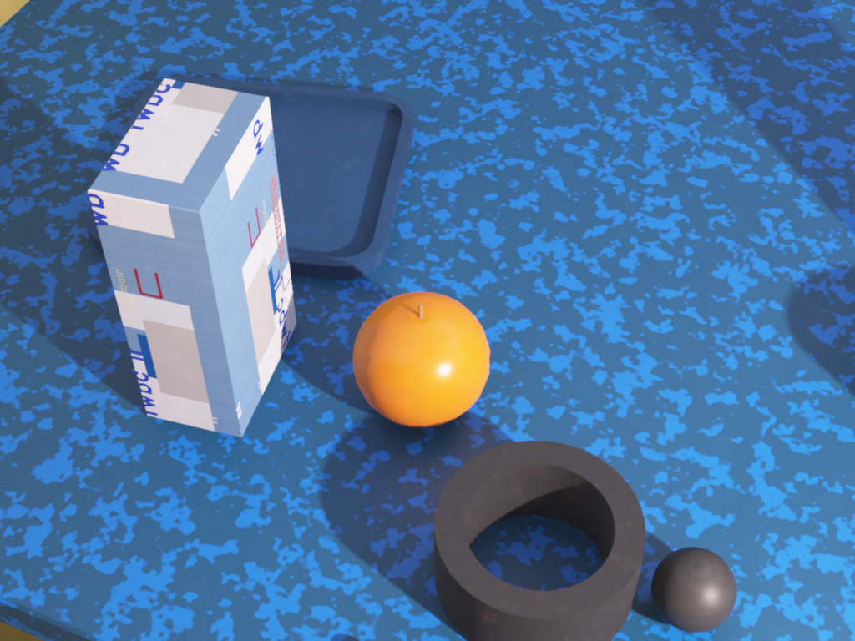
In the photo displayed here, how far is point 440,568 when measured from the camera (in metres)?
0.669

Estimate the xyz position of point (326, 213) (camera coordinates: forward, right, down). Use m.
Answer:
(0.892, -0.068, -0.072)

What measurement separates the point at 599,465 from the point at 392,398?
12.0 cm

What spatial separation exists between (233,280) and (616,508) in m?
0.232

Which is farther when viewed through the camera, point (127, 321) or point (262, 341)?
point (262, 341)

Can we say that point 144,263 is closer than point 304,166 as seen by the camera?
Yes

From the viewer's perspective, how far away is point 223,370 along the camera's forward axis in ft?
2.381

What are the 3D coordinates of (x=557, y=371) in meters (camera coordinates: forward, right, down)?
(0.801, 0.078, 0.031)

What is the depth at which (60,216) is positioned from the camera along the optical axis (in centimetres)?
89.7

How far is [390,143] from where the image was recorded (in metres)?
0.940

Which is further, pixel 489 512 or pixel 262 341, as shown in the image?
pixel 262 341

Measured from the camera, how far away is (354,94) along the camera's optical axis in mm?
962

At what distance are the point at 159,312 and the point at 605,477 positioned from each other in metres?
0.250

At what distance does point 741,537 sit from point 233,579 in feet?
0.900

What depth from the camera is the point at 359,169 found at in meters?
0.922

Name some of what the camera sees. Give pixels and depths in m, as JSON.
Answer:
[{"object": "ball", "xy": [694, 589], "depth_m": 0.655}]

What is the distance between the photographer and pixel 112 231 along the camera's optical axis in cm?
66.6

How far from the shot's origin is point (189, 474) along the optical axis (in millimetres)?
753
